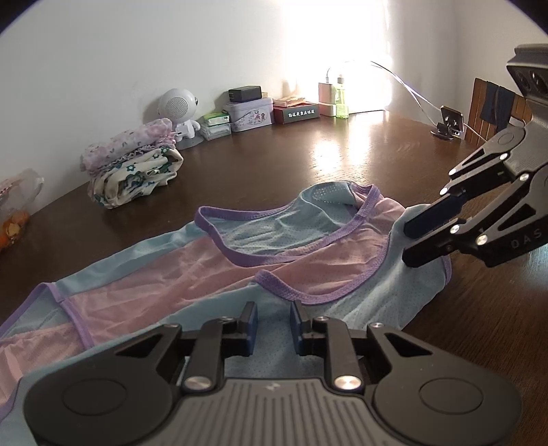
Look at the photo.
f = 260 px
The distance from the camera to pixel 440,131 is 17.5 inches.
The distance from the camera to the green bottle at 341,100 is 20.9 inches.
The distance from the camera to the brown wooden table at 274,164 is 14.4 inches.
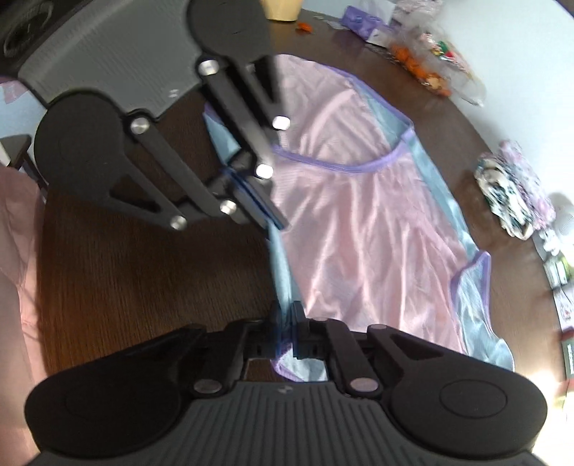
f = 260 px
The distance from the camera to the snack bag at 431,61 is 17.3 inches.
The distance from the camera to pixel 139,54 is 3.0 inches.
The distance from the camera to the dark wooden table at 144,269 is 6.4 inches.
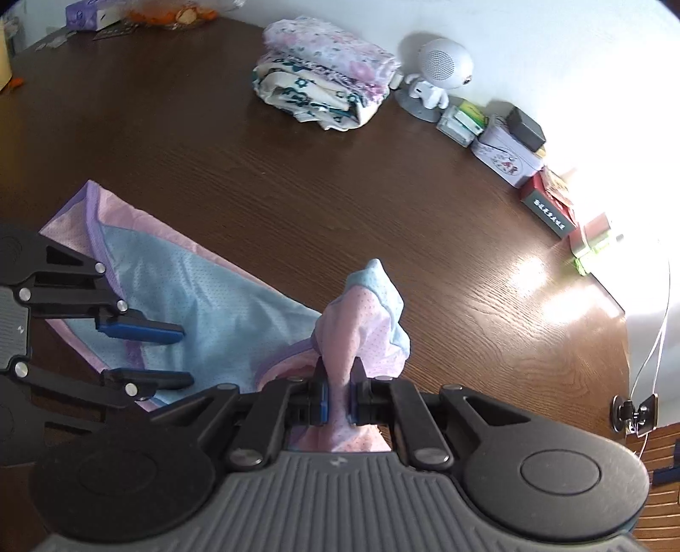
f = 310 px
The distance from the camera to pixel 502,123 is 15.7 inches.
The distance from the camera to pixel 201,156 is 10.6 inches.
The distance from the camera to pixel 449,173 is 15.1 inches.
